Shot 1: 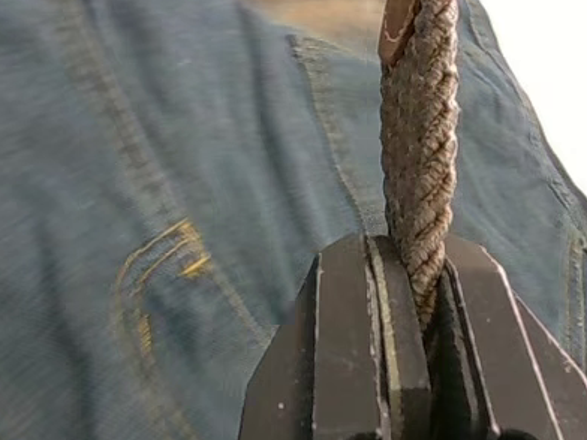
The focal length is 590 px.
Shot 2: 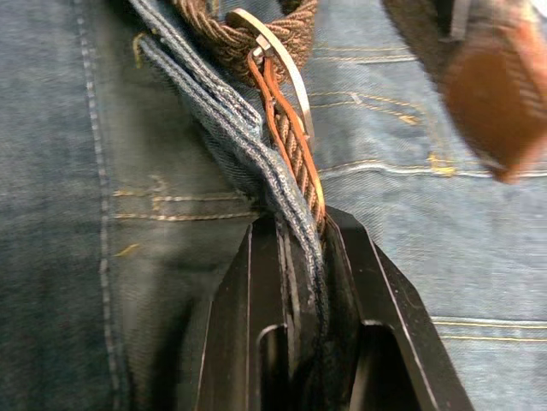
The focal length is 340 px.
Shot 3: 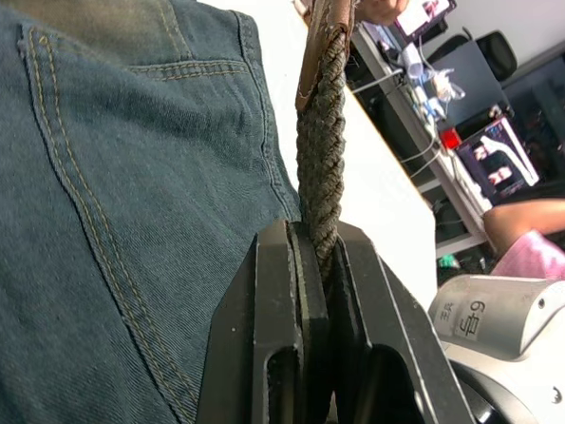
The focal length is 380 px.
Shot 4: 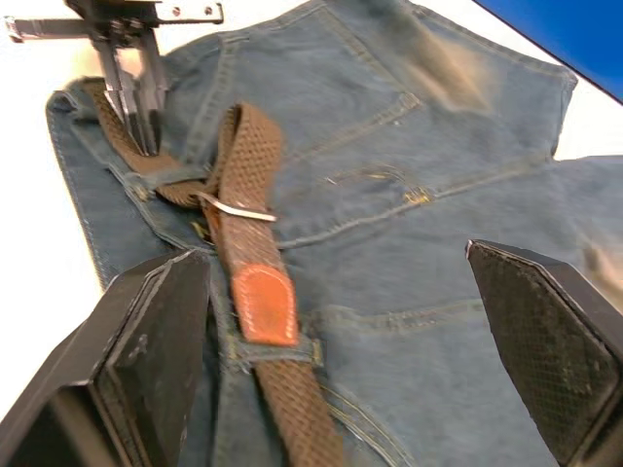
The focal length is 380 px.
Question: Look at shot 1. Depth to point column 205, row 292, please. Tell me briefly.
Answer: Its depth is about 18.9 centimeters.

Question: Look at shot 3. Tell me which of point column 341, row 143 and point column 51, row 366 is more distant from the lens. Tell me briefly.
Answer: It would be point column 51, row 366.

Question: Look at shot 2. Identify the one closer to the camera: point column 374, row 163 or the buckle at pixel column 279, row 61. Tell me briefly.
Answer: The buckle at pixel column 279, row 61, it seems.

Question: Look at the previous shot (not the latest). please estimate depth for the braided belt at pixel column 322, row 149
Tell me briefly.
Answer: Maybe 7.5 centimeters.

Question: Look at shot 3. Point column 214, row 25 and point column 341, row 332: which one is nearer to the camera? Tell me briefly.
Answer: It looks like point column 341, row 332 is nearer.

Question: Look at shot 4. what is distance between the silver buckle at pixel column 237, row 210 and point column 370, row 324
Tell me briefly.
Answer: They're about 9.5 centimeters apart.

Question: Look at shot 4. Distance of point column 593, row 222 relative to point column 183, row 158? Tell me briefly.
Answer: approx 28.8 centimeters

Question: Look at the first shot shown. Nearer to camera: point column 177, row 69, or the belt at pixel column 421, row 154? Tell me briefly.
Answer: Closer: the belt at pixel column 421, row 154

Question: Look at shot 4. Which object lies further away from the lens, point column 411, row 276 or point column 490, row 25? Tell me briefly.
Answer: It would be point column 490, row 25.

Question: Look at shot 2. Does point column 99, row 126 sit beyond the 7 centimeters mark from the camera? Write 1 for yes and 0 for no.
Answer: 1

